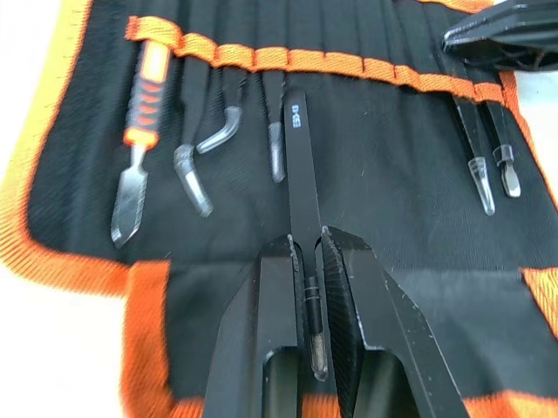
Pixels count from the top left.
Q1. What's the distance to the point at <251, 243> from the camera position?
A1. 10.8 centimetres.

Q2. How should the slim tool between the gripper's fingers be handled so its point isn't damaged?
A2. Hold the body, avoid the tip

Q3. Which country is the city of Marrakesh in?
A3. Marrakesh is in Morocco.

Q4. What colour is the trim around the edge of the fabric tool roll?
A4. Orange

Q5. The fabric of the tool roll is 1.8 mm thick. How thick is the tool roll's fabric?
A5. 1.8 mm

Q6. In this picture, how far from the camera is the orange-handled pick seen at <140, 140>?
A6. 11.1 centimetres.

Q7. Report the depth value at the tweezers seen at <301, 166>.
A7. 11.3 centimetres.

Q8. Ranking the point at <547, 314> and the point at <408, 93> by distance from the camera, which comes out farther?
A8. The point at <408, 93>.

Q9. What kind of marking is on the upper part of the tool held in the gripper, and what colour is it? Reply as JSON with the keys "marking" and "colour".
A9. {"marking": "small printed text", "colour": "white"}

